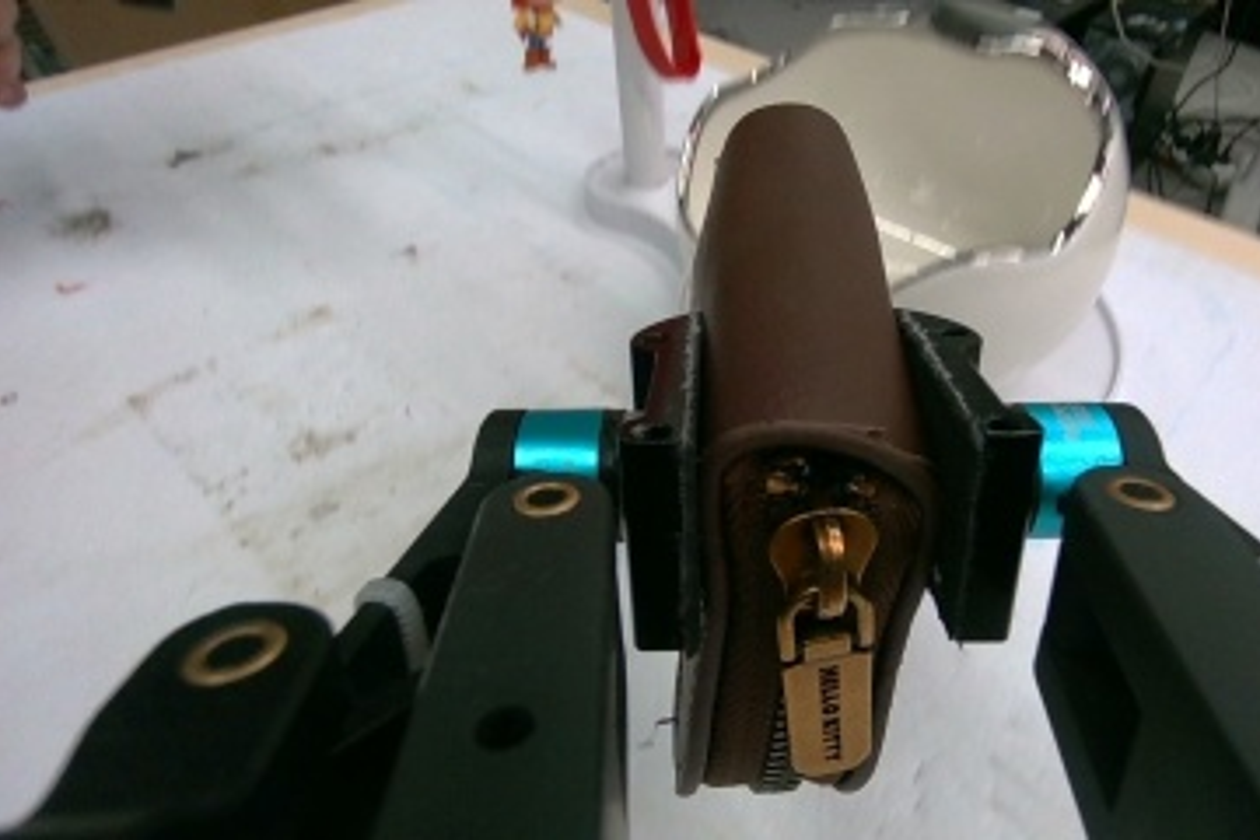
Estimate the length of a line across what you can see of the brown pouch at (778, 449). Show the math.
True span ≈ 2.4 cm
Edge pixels: (701, 446), (921, 455)
Span in the image = sqrt((921 - 701)^2 + (455 - 446)^2) = 220 px
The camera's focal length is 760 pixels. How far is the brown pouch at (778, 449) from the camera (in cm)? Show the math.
Distance from the camera = focal length * true span / span in the image = 760 * 2.4 / 220 = 8.3 cm
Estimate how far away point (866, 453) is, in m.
0.082
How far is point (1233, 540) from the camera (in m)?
0.066
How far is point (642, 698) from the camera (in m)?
0.197
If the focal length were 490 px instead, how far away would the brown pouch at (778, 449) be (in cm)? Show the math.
Distance from the camera = focal length * true span / span in the image = 490 * 2.4 / 220 = 5.3 cm
